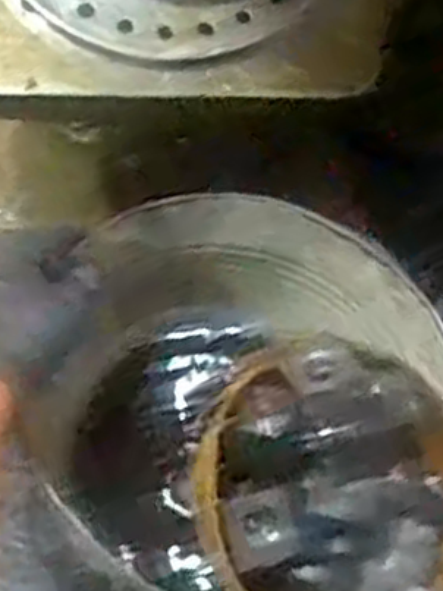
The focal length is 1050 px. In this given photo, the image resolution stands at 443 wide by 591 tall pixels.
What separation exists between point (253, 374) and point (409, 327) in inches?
6.02

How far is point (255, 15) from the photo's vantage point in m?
0.609

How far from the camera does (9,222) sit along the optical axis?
74.8 centimetres

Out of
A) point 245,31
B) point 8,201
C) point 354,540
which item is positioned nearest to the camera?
point 354,540

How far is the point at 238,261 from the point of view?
66.2cm

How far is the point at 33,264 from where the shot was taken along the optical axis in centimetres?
54.9

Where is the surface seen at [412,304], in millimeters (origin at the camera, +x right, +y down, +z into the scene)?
(108, 4, 601)

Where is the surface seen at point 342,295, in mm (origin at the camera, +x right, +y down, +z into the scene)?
(72, -1, 634)

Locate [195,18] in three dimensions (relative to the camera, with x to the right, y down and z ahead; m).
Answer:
(-0.015, -0.163, 0.603)

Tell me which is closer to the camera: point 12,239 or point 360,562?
point 360,562

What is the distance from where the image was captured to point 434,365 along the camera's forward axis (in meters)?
0.602

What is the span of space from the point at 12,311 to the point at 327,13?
0.848 feet

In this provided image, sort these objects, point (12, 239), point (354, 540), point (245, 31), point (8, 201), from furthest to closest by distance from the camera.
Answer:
point (8, 201)
point (245, 31)
point (12, 239)
point (354, 540)

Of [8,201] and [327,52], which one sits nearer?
[327,52]

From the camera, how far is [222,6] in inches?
23.88

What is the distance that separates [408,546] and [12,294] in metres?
0.227

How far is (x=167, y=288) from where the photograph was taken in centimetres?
68.8

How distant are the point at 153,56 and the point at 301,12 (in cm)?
9.3

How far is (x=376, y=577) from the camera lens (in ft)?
1.560

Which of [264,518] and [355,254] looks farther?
[355,254]

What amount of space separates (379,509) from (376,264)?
17.1cm

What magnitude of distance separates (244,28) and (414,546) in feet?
0.991

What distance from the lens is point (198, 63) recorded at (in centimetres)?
60.0
